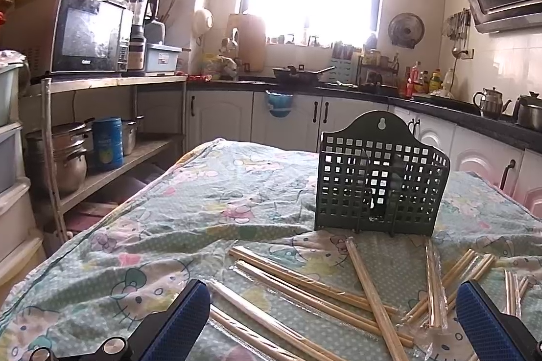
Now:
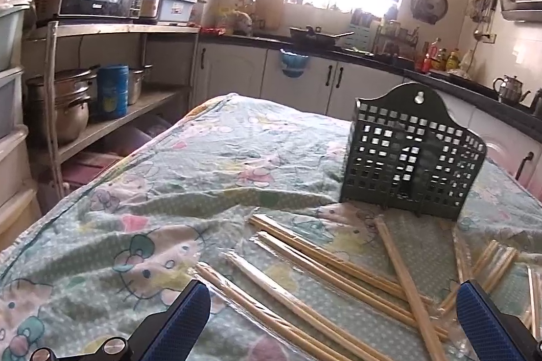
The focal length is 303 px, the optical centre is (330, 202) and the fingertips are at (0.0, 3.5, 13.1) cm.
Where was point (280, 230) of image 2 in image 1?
[256, 259]
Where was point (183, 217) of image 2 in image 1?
[171, 253]
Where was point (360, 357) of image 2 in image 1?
out of view
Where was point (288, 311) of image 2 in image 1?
[259, 326]
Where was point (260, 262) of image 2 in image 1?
[237, 287]
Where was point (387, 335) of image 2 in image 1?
[351, 343]
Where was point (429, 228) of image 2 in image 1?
[401, 245]
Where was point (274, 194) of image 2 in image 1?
[252, 228]
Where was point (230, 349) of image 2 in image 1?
[207, 358]
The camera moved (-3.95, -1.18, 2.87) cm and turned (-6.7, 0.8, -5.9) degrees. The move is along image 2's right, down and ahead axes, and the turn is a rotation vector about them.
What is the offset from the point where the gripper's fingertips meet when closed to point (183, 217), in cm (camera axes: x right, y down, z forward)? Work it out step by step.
Match in image 1: (171, 253)
Lens distortion: too large to triangulate
Depth by eye: about 28.2 cm
Right of the camera: about -15.0 cm
Down from the camera: about 1.5 cm
Offset = (right, down, depth) - fingertips = (-15.0, 1.5, 28.2) - (0.0, 3.5, 13.1) = (-15.0, -2.0, 15.1) cm
Is that point where the fingertips would close? no
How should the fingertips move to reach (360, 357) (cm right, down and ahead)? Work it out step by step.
Match in image 1: out of view, so can't triangulate
Depth by eye: about 18.6 cm
Right of the camera: about 2.0 cm
Down from the camera: about 10.5 cm
Offset = (right, down, depth) - fingertips = (2.0, 10.5, 18.6) - (0.0, 3.5, 13.1) = (2.0, 7.0, 5.5) cm
Is that point where the fingertips would close? no
